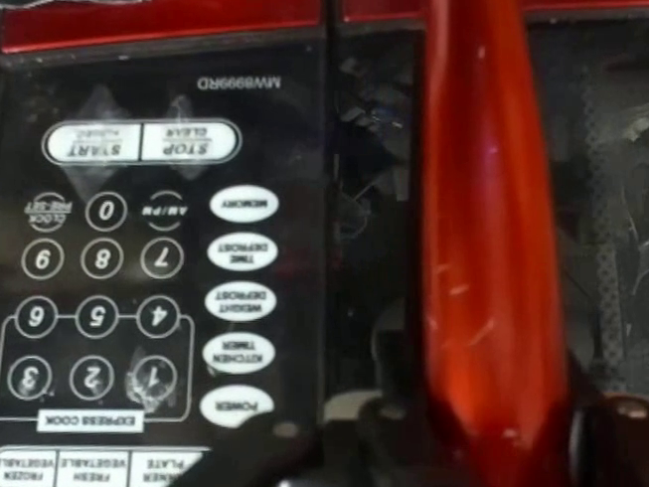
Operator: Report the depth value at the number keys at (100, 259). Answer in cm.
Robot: Somewhere near 19.4 centimetres.
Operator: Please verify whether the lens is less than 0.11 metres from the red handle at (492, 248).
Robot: No
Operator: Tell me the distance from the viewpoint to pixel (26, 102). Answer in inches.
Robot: It's roughly 8.3 inches from the lens.
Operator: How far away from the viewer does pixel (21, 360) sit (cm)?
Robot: Maybe 19.0 centimetres.
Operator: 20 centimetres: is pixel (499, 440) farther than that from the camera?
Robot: No
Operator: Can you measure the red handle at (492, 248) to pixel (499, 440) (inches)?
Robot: It's about 1.5 inches.
